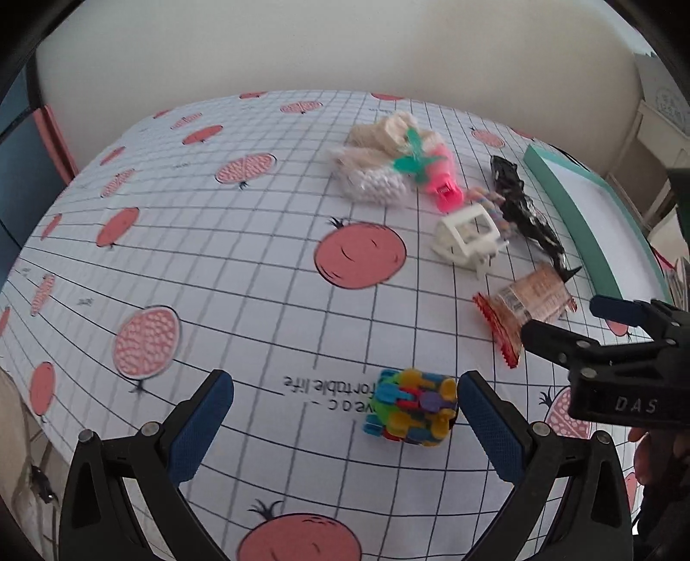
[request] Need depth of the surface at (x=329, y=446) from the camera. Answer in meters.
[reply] Approximately 0.128 meters.
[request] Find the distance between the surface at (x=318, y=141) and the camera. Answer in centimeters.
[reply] Approximately 29.4 centimeters.
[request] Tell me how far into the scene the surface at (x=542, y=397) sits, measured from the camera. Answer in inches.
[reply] Approximately 5.4 inches.
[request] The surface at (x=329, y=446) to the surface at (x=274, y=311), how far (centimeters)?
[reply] Approximately 9.2 centimeters.
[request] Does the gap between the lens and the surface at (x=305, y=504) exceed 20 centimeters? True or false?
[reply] False.
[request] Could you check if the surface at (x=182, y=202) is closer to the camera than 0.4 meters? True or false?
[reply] True.
